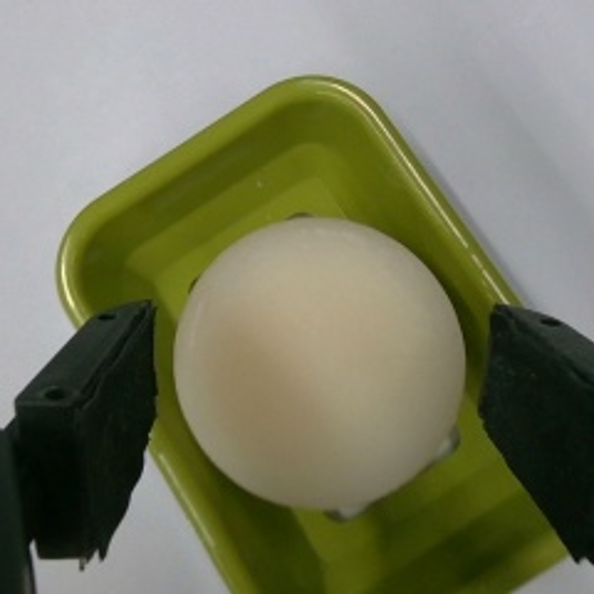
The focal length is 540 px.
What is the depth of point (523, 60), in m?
0.17
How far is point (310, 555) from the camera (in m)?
0.14
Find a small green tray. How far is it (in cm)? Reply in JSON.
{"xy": [305, 154], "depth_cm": 15.4}
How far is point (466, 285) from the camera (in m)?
0.13
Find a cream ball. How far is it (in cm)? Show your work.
Pixel: (320, 352)
Edge pixels: (174, 363), (464, 363)
Span in the image = 464 - 174 = 290 px
Physical span: about 6.3 cm
Depth = focal length * physical span / span in the image = 540 * 6.3 / 290 = 11.7 cm
